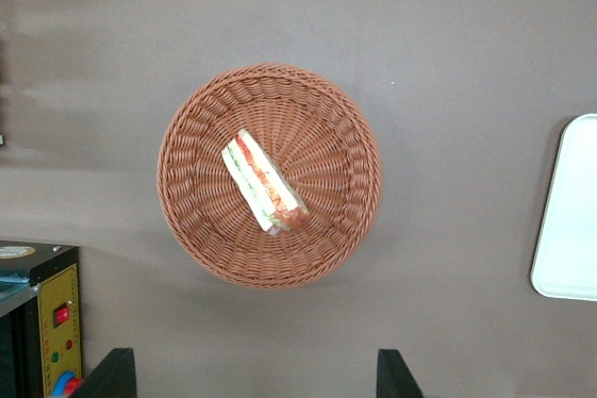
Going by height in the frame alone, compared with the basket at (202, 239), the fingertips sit lower.
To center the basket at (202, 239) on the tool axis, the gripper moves 10.8 cm left and 4.0 cm down.
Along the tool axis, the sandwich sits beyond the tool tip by 34.6 cm.
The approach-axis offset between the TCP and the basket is 41.5 cm.
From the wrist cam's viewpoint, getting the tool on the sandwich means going up.
